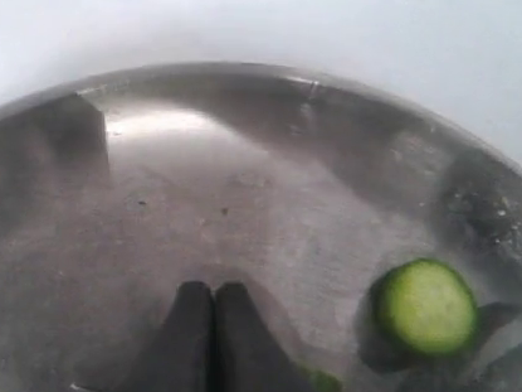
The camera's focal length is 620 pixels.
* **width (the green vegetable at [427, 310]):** 0.03 m
